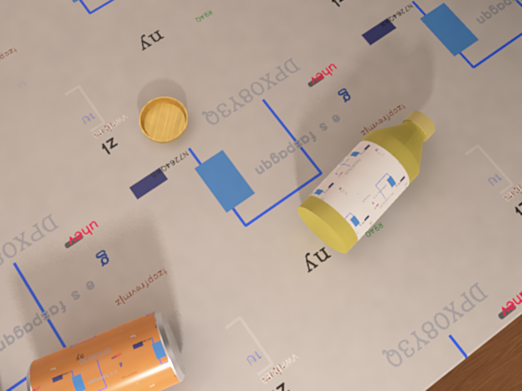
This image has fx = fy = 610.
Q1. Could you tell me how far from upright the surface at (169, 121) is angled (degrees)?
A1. 90°.

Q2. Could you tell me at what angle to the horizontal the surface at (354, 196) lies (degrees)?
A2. 7°.

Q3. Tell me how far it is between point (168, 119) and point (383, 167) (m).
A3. 0.230 metres.

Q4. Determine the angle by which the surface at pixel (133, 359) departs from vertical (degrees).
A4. 85°.

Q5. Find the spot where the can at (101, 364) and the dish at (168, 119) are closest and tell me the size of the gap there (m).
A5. 0.174 metres.

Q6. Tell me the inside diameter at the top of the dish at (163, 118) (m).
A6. 0.047 metres.

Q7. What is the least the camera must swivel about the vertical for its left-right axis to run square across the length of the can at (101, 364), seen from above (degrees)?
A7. 68°.

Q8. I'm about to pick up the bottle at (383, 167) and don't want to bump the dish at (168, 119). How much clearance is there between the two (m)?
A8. 0.145 metres.

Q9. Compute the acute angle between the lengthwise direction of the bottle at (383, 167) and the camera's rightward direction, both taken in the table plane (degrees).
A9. 47°.

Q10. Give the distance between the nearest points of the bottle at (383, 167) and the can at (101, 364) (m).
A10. 0.158 metres.

